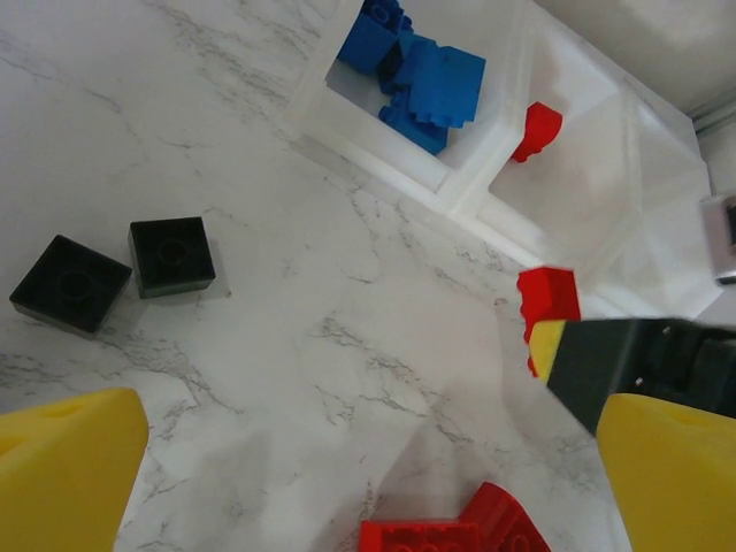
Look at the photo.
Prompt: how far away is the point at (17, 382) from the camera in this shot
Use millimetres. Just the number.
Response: 181

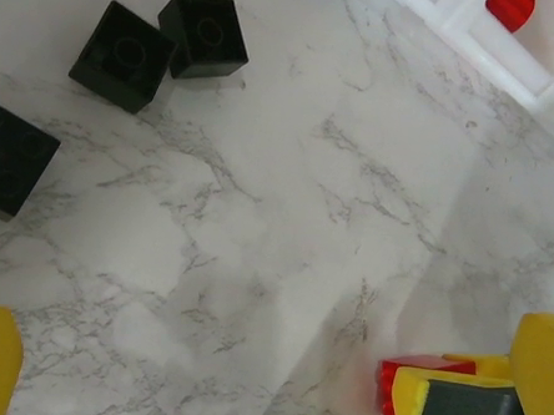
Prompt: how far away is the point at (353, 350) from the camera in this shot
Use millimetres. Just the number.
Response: 269

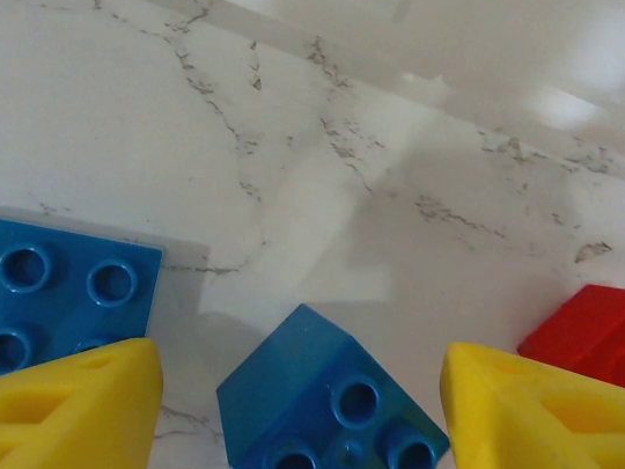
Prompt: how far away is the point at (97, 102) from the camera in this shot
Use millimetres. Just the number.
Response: 107

